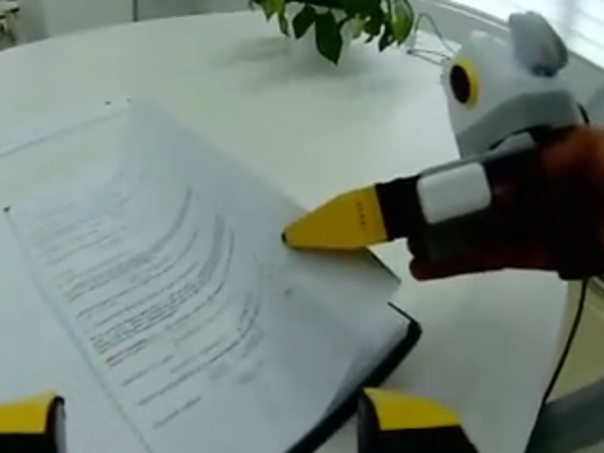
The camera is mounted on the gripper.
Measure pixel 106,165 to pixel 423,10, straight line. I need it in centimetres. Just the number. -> 221.7
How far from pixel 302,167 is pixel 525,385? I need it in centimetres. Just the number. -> 31.6
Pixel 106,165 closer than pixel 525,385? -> nope
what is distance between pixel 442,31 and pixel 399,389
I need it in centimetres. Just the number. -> 226.8
